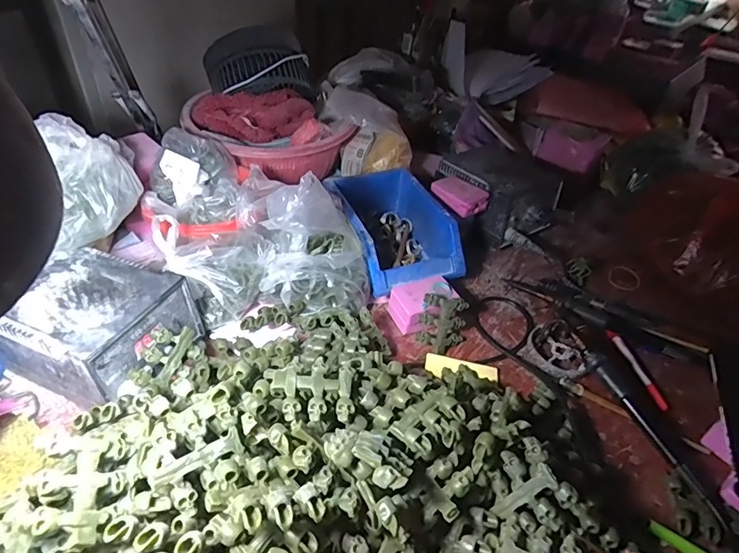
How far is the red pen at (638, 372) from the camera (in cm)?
51.2
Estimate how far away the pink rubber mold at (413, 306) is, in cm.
53.5
